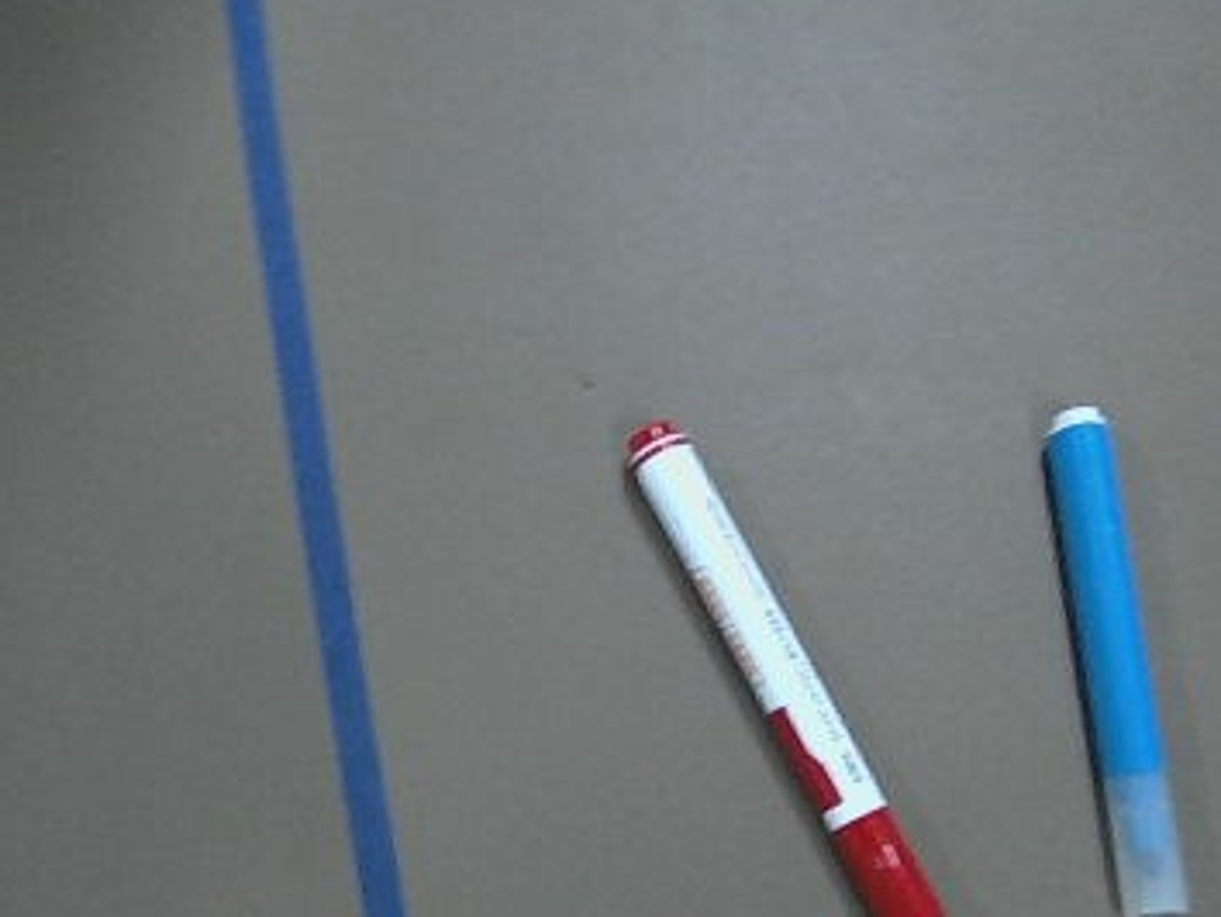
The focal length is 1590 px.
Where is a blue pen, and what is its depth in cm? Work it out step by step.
Position in the image: (1077, 449)
Endpoints: (1072, 408), (1155, 915)
Apparent span = sqrt((1155 - 1072)**2 + (915 - 408)**2) = 514 px
True span ~ 12.9 cm
Depth = focal length * true span / apparent span = 1590 * 12.9 / 514 = 39.9 cm
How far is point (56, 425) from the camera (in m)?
0.400
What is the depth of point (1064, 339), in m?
0.429
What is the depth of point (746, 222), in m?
0.430
